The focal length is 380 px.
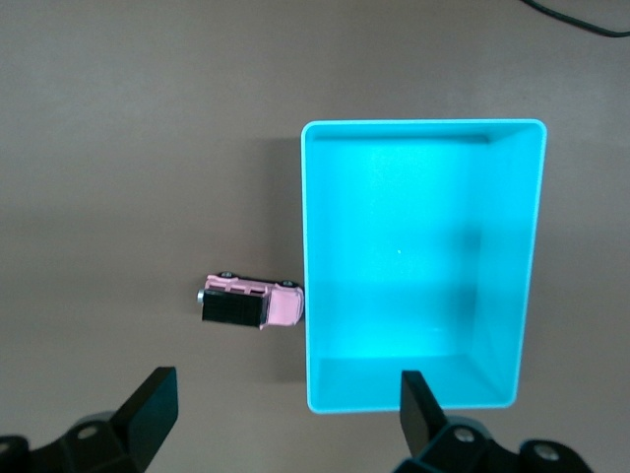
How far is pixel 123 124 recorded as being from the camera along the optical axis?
0.460 m

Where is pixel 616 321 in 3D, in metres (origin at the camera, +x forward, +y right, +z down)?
(0.527, 0.419, 0.117)

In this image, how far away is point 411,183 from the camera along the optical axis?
19.00 inches

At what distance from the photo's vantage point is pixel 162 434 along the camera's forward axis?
5.36 inches

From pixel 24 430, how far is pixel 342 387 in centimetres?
46.3

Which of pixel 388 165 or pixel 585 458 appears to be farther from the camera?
pixel 585 458

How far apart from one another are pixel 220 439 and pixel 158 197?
0.357m

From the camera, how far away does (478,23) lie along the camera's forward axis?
447 mm

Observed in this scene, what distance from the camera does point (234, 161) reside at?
47.2 centimetres

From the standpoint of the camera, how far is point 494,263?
45.7 cm

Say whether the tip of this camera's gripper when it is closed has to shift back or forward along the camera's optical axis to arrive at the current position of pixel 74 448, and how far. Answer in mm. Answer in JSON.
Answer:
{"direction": "back", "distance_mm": 65}

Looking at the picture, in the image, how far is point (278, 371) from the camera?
1.748ft

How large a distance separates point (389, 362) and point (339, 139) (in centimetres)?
30.5

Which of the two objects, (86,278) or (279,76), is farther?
(86,278)

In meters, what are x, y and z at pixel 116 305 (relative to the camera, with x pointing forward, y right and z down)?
(0.506, -0.268, 0.091)

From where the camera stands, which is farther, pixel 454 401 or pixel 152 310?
pixel 152 310

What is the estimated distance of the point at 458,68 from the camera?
0.457m

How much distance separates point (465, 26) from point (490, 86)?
0.077m

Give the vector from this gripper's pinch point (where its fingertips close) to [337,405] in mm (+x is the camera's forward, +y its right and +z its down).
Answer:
(273, 34, 133)

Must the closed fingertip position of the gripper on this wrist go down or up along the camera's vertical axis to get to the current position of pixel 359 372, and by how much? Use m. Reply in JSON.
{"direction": "down", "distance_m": 0.117}

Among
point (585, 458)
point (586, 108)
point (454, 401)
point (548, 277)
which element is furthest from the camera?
point (585, 458)

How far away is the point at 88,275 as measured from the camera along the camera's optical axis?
496 mm

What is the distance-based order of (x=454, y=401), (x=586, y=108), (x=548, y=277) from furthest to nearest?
(x=548, y=277), (x=586, y=108), (x=454, y=401)

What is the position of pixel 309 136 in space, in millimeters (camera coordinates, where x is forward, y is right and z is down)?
(420, -9, -112)

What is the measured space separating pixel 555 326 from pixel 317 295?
33.6 centimetres

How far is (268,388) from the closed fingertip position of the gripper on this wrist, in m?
0.409

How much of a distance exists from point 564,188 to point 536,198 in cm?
16.1
